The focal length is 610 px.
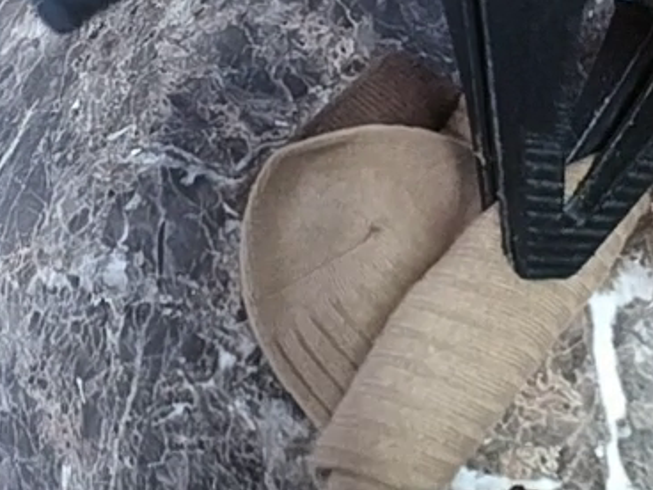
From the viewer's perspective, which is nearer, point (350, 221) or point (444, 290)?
point (444, 290)

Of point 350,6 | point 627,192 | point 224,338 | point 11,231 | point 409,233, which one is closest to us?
point 627,192

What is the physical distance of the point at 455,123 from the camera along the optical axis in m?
0.159

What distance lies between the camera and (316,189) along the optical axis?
0.158 metres

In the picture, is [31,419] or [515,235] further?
[31,419]

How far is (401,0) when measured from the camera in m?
0.185

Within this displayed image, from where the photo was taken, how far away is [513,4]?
79 millimetres

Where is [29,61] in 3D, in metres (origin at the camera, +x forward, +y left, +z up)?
(0.247, 0.137, 0.081)

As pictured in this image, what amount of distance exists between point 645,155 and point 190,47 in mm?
163

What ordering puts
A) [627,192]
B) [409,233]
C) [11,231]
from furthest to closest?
[11,231] → [409,233] → [627,192]

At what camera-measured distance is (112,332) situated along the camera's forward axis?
0.185 metres

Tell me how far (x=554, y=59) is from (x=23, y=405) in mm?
193

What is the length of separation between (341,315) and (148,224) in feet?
0.259

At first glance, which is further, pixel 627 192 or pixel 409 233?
pixel 409 233

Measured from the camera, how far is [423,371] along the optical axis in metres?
0.119

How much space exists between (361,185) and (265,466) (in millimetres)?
78

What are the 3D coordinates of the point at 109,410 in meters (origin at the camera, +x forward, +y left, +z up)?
(0.177, 0.068, -0.052)

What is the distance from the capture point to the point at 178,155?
0.196 meters

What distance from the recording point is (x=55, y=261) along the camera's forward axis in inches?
7.97

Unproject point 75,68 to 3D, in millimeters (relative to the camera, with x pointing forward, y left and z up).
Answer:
(232, 105, 71)

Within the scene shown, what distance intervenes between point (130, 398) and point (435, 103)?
125 mm

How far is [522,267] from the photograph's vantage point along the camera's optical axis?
0.385 ft

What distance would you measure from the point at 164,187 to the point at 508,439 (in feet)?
0.425
